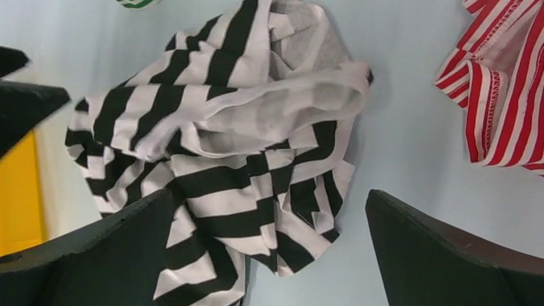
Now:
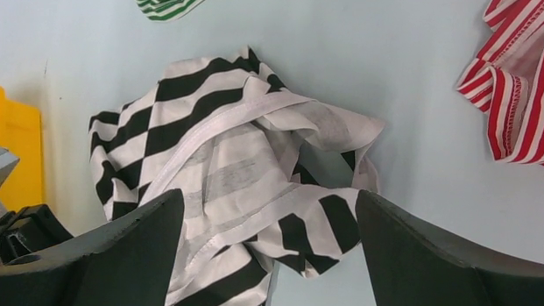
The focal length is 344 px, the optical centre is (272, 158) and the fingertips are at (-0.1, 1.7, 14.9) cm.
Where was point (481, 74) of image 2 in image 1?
[459, 67]
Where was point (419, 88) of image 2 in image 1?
[396, 82]
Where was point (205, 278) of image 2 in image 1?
[185, 273]
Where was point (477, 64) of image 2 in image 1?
[457, 55]
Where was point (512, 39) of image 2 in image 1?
[492, 29]
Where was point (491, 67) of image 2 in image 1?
[468, 60]
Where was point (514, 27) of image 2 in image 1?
[495, 15]
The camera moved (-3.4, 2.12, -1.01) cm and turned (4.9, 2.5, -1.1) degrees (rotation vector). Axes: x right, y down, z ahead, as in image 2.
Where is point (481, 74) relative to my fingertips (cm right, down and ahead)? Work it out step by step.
Match in image 1: (459, 67)
Lens distortion: small
With the camera's turn undone = (459, 67) rotated by (-4.9, -2.5, 1.1) degrees = (438, 103)
Disparity in x = 438 − 481 = -43 px
Pixels from centre = 438 − 272 = 166 px
Depth = (focal length × move right − pixels from centre × move ahead) / disparity = (344 × (-3.4) − 166 × (-1.01)) / (-43) = (-1169.6 − (-167.66)) / (-43) = -1001.94 / (-43) = 23.3 cm
Right of the camera ≈ 14.4 cm
Down from the camera ≈ -5.8 cm
Offset = (right, down, depth) − fingertips = (14.4, -5.8, 23.3) − (-0.1, 1.7, 14.9) = (14.5, -7.5, 8.4) cm
Between the fingers? no
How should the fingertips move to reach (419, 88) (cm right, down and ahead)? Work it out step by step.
Match in image 1: (396, 82)
Lens distortion: small
With the camera's turn undone = (396, 82) rotated by (-4.9, -2.5, 1.1) degrees = (379, 115)
Disparity in x = 379 − 419 = -40 px
Pixels from centre = 379 − 272 = 107 px
Depth = (focal length × move right − pixels from centre × move ahead) / disparity = (344 × (-3.4) − 107 × (-1.01)) / (-40) = (-1169.6 − (-108.07)) / (-40) = -1061.53 / (-40) = 26.5 cm
Right of the camera = (x − centre x) × depth / focal length = (419 − 272) × 26.5 / 344 = 11.3 cm
Down from the camera = (y − centre y) × depth / focal length = (88 − 158) × 26.5 / 344 = -5.4 cm
Offset = (right, down, depth) − fingertips = (11.3, -5.4, 26.5) − (-0.1, 1.7, 14.9) = (11.4, -7.1, 11.6) cm
Between the fingers? no
